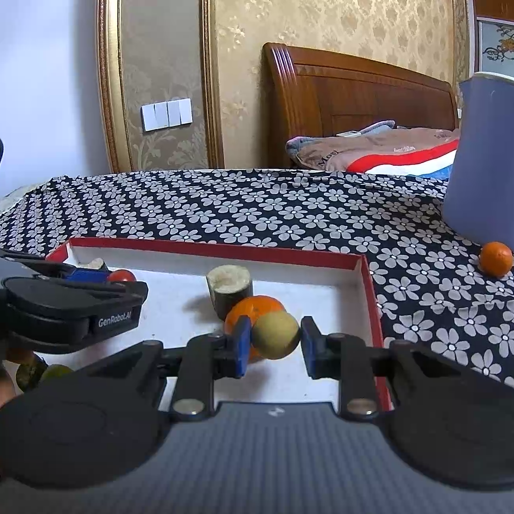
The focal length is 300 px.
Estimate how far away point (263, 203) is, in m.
0.42
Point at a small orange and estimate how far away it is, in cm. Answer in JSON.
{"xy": [496, 257], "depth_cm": 26.2}
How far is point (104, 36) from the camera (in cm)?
60.8
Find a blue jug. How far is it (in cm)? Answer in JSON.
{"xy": [496, 188], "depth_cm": 29.8}
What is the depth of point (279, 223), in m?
0.38
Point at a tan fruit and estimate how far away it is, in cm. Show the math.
Position in the image: (276, 331)
Edges: (275, 311), (275, 359)
Span in the image = 359 − 311 = 48 px
Actual span ≈ 2.3 cm
Distance from the camera = focal length × actual span / span in the image = 300 × 2.3 / 48 = 14.4 cm
